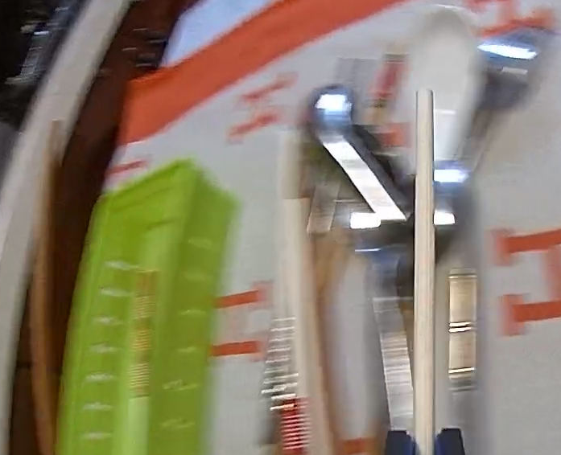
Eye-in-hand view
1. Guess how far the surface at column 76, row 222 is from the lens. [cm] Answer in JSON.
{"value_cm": 51.6}
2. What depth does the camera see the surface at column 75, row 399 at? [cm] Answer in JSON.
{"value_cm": 31.7}
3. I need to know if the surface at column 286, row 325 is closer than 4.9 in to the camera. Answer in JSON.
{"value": false}
